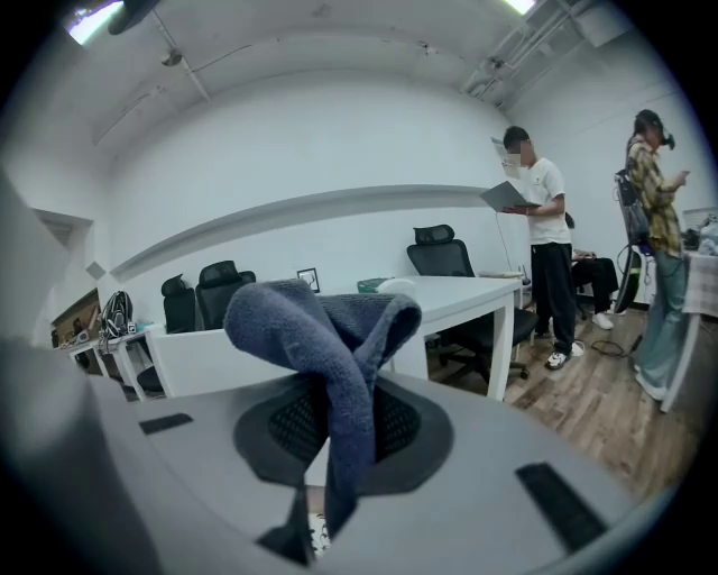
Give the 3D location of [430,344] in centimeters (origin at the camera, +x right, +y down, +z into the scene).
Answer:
(71.0, 53.0, 147.1)

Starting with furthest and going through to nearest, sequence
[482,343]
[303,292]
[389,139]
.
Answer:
[389,139] → [482,343] → [303,292]

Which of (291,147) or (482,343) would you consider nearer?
(482,343)

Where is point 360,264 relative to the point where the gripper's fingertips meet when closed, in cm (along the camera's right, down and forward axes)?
(5.9, -23.9, 125.3)

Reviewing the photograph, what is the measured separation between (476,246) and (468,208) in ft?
1.35

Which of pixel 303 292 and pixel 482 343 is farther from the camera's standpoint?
pixel 482 343

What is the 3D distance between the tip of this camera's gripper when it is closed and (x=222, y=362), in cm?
12.3

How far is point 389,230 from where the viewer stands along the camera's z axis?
138.0 centimetres

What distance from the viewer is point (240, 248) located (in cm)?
121.5

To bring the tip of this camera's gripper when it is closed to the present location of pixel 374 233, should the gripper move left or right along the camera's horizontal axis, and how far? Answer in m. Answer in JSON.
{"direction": "right", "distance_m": 0.171}

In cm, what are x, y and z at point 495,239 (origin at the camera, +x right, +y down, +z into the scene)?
(157.7, -53.5, 154.8)

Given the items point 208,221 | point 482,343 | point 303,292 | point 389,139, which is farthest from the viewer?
point 389,139

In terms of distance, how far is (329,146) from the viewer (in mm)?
1121

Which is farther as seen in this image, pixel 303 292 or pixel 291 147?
pixel 291 147

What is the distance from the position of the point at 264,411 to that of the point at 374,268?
4.431ft

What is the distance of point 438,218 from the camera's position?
1444mm

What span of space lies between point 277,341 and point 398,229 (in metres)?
1.48

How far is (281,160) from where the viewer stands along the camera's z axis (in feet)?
3.52

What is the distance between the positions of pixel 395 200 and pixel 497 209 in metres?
0.82

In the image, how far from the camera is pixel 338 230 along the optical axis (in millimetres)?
1320

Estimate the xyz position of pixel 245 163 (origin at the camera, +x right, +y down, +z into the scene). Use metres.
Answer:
(-0.860, -0.981, 1.030)

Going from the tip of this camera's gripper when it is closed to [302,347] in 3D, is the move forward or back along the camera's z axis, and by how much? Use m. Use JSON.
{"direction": "back", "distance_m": 0.034}

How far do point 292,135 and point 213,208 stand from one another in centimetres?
85.5

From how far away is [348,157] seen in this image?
115.0cm

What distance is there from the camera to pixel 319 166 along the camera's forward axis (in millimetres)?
1122

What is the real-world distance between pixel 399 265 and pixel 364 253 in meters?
0.32

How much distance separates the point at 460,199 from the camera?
4.850 ft
